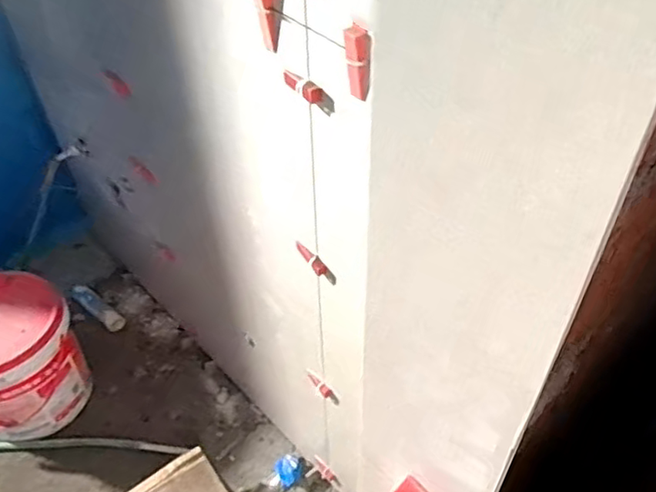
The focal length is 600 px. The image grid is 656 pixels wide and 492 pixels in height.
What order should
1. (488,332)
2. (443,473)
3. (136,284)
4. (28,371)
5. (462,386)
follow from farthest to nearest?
(136,284) > (28,371) > (443,473) > (462,386) > (488,332)

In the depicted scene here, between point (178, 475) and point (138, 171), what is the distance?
81.5cm

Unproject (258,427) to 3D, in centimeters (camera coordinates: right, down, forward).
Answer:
(-17.6, 49.1, 166.6)

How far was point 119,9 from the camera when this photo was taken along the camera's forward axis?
147.1 centimetres

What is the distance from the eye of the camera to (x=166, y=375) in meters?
1.797

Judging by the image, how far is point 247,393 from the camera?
1.823 m

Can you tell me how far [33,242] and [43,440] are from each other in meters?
0.540

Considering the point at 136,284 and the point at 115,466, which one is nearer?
the point at 115,466

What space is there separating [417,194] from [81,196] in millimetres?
1797

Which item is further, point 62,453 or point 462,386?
point 62,453

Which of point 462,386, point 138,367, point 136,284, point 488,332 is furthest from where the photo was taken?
point 136,284

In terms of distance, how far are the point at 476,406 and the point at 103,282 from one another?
184.4 centimetres

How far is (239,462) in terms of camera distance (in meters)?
1.594

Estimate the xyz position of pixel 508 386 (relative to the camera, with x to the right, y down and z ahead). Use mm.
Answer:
(61, 47, 192)

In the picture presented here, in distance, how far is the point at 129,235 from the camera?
187.9 centimetres

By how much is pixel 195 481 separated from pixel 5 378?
478 millimetres

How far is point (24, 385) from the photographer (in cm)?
152.6

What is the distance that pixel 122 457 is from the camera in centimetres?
162.8

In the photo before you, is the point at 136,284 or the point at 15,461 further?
the point at 136,284

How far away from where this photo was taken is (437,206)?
17.5 centimetres

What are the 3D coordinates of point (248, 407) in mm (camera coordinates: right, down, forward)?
(-207, 447, 1706)

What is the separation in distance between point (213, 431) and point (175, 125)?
0.838 metres

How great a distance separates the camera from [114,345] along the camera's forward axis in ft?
6.022
